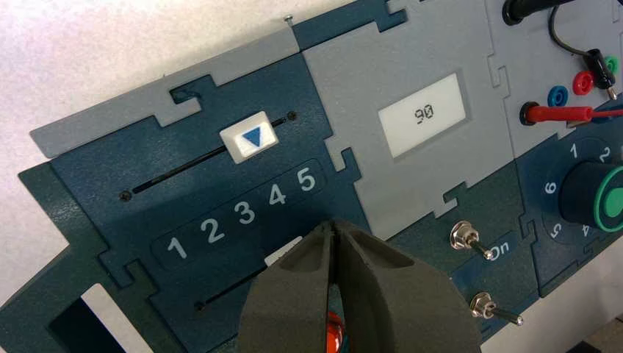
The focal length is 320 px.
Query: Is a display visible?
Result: Yes.
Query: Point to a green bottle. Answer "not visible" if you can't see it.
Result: not visible
